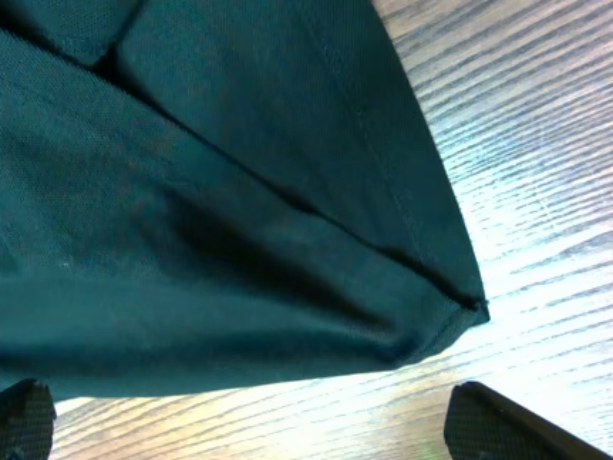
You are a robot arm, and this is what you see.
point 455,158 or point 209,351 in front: point 455,158
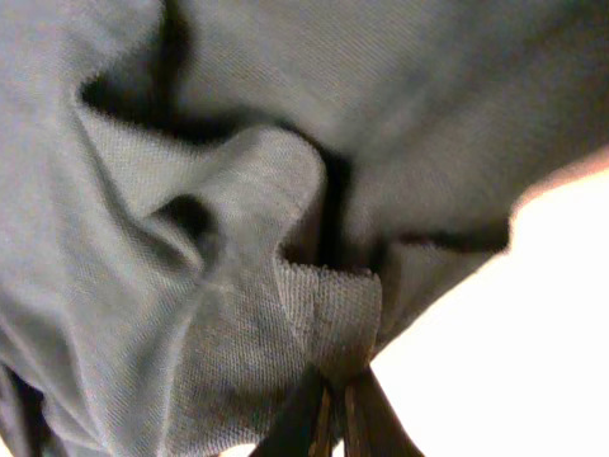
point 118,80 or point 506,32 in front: point 506,32
